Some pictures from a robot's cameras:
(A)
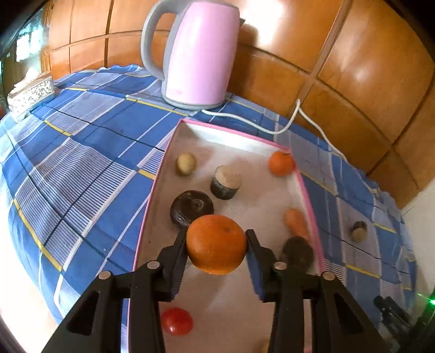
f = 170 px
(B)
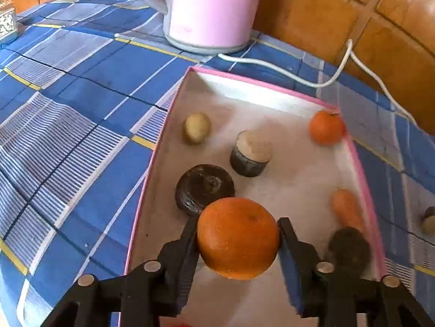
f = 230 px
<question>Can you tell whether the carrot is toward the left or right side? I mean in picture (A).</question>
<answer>right</answer>
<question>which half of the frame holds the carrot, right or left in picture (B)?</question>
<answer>right</answer>
